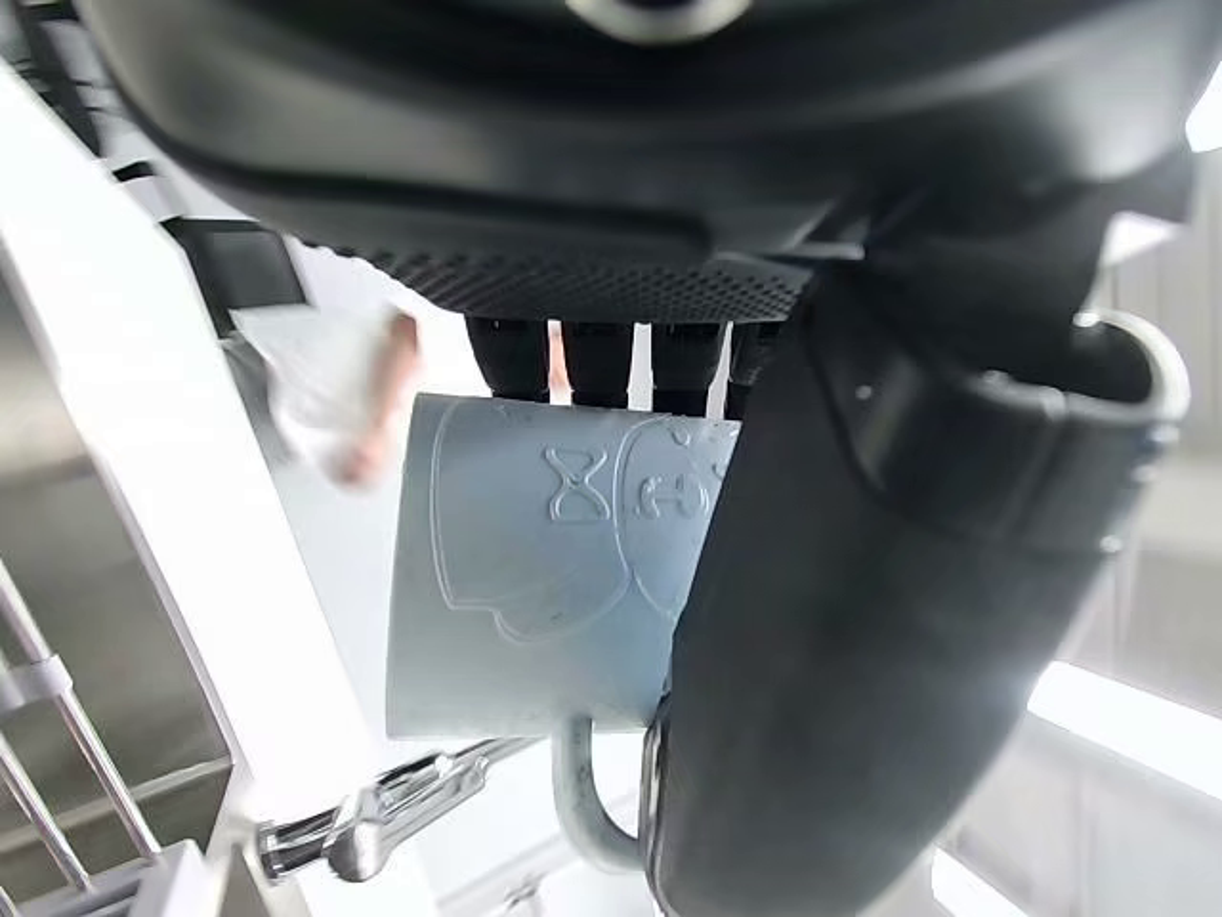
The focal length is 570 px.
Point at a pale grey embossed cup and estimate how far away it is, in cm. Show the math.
Location: (554, 524)
Edge pixels: (546, 731), (573, 410)
Apparent span = √((573 - 546)² + (731 - 410)²) = 322 px
Actual span ≈ 5.8 cm
Distance = focal length · actual span / apparent span = 570 · 5.8 / 322 = 10.3 cm
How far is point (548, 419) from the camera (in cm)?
10.8
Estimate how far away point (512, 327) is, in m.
0.112
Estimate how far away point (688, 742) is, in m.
0.066
